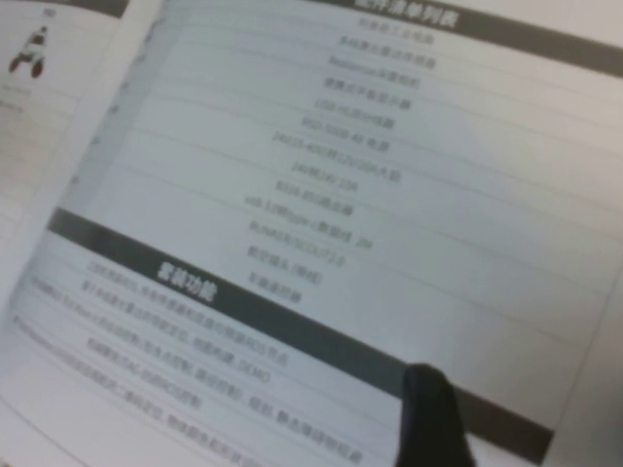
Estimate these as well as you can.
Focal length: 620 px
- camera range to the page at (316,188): 16cm
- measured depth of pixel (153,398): 16cm
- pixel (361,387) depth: 14cm
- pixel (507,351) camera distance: 14cm
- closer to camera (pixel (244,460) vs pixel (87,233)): Pixel (244,460)
